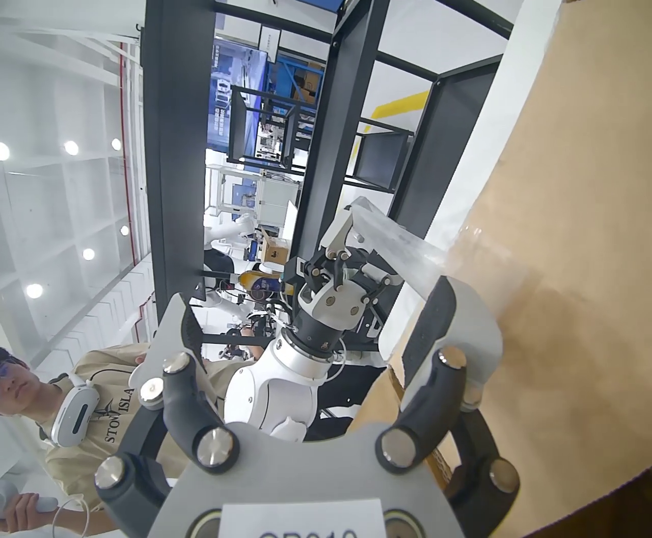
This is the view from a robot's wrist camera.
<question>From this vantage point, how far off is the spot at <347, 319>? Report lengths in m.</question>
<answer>about 0.275 m</answer>
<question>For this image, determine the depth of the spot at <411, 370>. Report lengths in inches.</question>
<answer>about 3.5 in</answer>
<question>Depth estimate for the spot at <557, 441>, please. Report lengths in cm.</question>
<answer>about 9.1 cm</answer>
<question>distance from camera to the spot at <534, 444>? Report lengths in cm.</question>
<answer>about 9.9 cm</answer>
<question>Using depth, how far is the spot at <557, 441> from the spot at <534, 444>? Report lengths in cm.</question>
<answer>about 1.0 cm</answer>
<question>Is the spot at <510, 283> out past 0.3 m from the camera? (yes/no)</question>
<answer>no</answer>
